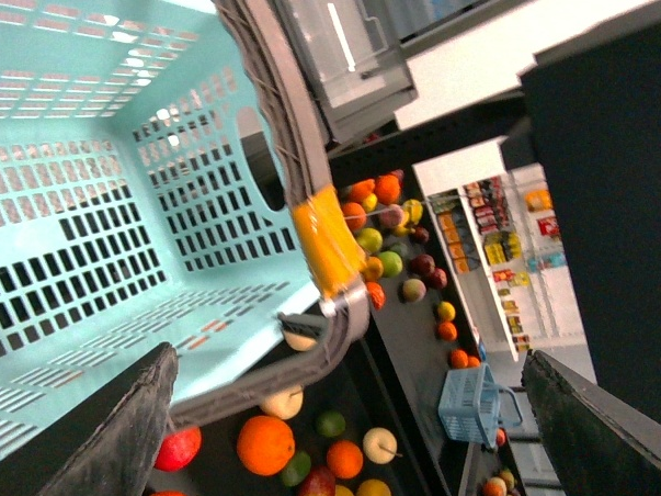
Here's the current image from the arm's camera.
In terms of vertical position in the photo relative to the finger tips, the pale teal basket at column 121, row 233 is further up.
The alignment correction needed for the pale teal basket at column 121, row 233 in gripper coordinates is 20.7 centimetres to the left and 12.9 centimetres down.
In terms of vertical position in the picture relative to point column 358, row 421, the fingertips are further up.
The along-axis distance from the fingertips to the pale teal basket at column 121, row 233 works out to 33.9 centimetres.
